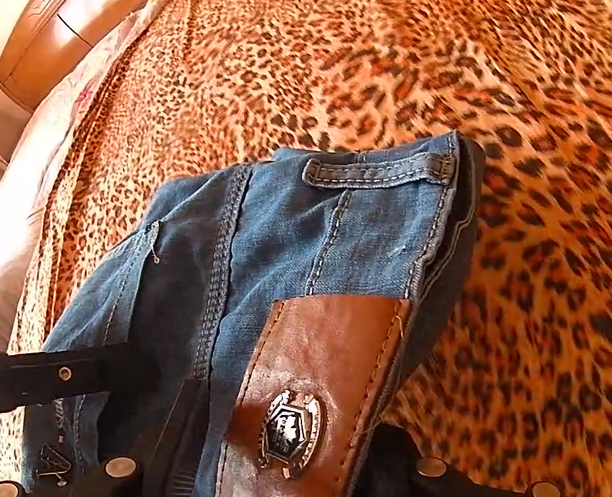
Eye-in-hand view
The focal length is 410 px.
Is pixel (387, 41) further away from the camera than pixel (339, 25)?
no
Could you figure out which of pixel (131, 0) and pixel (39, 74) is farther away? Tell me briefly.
Pixel (39, 74) is the more distant one.
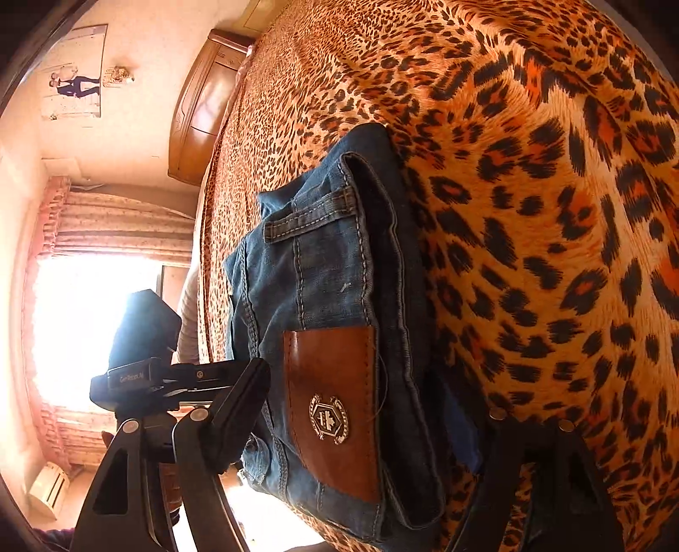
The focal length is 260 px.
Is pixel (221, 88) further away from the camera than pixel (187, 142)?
no
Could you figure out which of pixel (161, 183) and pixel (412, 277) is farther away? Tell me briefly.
Pixel (161, 183) is the more distant one.
